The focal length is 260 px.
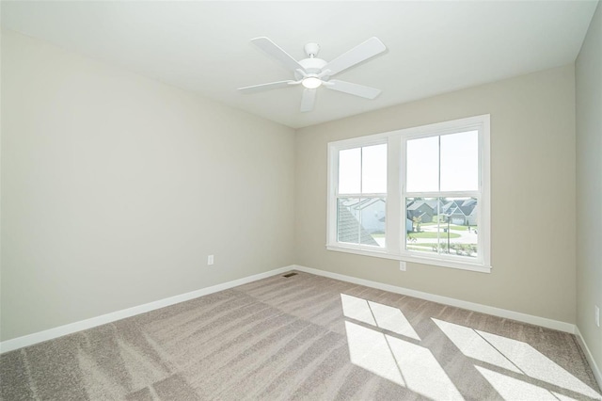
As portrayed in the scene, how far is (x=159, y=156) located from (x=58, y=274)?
1465mm

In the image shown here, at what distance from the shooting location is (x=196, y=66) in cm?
272

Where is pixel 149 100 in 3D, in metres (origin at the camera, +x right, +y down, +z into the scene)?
(-1.71, -1.13, 2.98)

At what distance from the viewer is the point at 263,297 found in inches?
133

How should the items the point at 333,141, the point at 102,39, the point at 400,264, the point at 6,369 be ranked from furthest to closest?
the point at 333,141 > the point at 400,264 > the point at 102,39 > the point at 6,369

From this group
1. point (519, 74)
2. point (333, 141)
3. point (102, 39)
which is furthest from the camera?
point (333, 141)

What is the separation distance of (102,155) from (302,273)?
10.7ft

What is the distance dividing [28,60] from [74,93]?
35 centimetres

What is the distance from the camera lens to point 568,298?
99.7 inches

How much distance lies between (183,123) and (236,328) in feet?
8.07

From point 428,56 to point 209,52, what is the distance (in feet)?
6.75

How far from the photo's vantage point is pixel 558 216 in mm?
2588

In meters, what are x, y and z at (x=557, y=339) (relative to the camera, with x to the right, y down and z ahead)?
(2.32, 1.25, 2.39)

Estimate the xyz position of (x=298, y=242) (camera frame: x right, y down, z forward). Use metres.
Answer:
(-0.04, 0.76, 4.82)

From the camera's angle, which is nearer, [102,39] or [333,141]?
[102,39]

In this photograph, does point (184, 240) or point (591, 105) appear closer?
point (591, 105)

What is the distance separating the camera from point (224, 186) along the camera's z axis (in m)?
3.75

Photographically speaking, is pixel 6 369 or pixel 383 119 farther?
pixel 383 119

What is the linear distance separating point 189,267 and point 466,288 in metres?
3.36

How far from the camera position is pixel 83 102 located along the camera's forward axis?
2.53 metres

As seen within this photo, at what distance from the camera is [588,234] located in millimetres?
2100

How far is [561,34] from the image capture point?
214 centimetres

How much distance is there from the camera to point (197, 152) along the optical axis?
3432 mm
